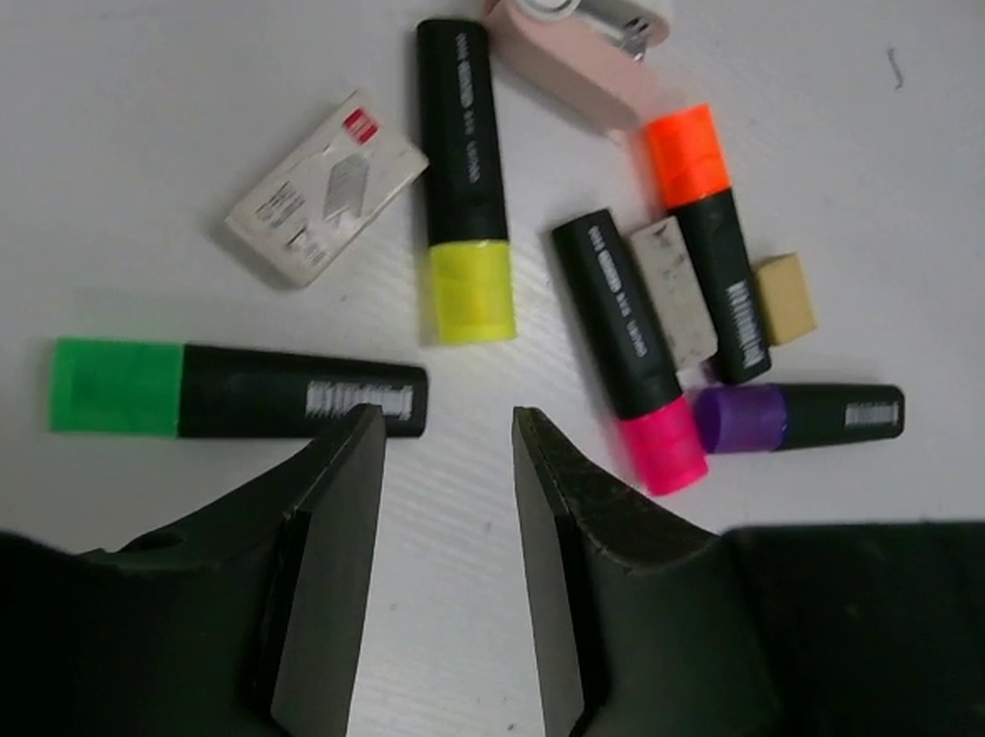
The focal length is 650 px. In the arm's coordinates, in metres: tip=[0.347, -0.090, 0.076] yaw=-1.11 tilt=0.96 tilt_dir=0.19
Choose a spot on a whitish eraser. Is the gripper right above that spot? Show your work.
Whitish eraser: pixel (303, 214)
Where the gripper would land: (391, 404)
Error right in the image ≈ -0.027 m
Error up in the image ≈ 0.056 m
Image right, in the arm's axes = (cos(yaw), sin(yaw)) = (cos(-1.11), sin(-1.11)) = (0.445, -0.896)
Image up, in the arm's axes = (-sin(yaw), cos(yaw)) = (0.896, 0.445)
Move = error right × image right + error up × image up = -0.027 × (0.445, -0.896) + 0.056 × (0.896, 0.445) = (0.038, 0.049) m
New position = tip + move = (0.347, -0.090) + (0.038, 0.049) = (0.385, -0.041) m
Distance to move = √(0.038² + 0.049²) = 0.062 m
Lined up (within 0.02 m)? 0.062 ≥ 0.02, so no
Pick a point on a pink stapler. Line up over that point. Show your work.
Pink stapler: pixel (572, 24)
Where the gripper would land: (391, 404)
Error right in the image ≈ 0.056 m
Error up in the image ≈ 0.120 m
Image right, in the arm's axes = (cos(yaw), sin(yaw)) = (cos(-1.11), sin(-1.11)) = (0.445, -0.896)
Image up, in the arm's axes = (-sin(yaw), cos(yaw)) = (0.896, 0.445)
Move = error right × image right + error up × image up = 0.056 × (0.445, -0.896) + 0.120 × (0.896, 0.445) = (0.132, 0.003) m
New position = tip + move = (0.347, -0.090) + (0.132, 0.003) = (0.479, -0.087) m
Distance to move = √(0.132² + 0.003²) = 0.132 m
Lined up already (within 0.02 m)? 0.132 ≥ 0.02, so no
